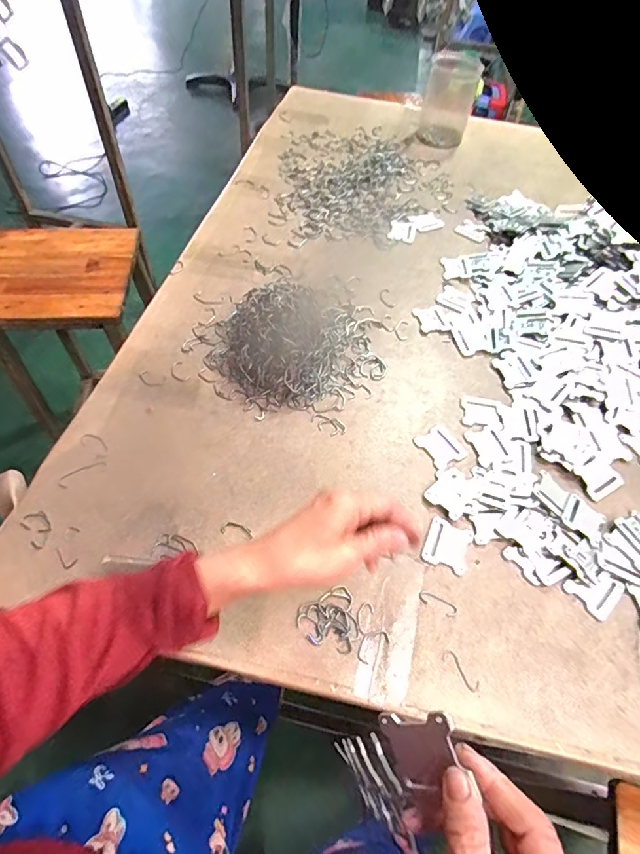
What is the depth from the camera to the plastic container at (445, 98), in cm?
95.6
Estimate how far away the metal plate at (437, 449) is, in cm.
55.0
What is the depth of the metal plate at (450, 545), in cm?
48.2
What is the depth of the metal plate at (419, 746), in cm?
24.9
